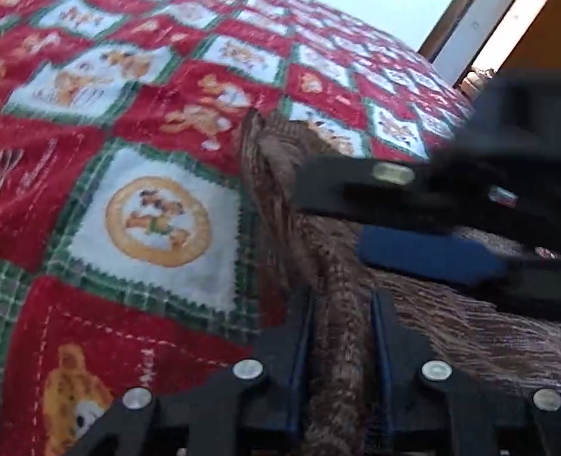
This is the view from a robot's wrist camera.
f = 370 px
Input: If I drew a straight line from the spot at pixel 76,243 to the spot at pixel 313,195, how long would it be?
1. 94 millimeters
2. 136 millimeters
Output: 1
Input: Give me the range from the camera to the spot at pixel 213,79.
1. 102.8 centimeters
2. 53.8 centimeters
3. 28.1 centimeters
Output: 3
